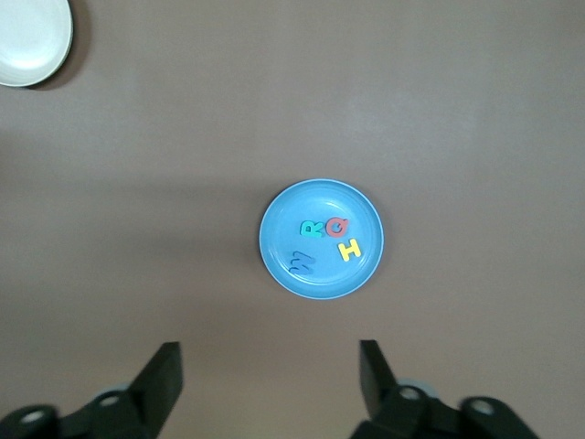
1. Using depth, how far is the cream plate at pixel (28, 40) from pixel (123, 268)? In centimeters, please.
~39.5 centimeters
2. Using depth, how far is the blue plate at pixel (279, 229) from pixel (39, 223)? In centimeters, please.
~42.7 centimeters
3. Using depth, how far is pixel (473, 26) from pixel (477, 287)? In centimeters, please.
~40.5 centimeters
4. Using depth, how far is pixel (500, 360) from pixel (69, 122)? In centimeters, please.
~83.3 centimeters
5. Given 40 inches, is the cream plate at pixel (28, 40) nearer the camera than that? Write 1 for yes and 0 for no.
1
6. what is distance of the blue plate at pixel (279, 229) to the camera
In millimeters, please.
~582 millimeters
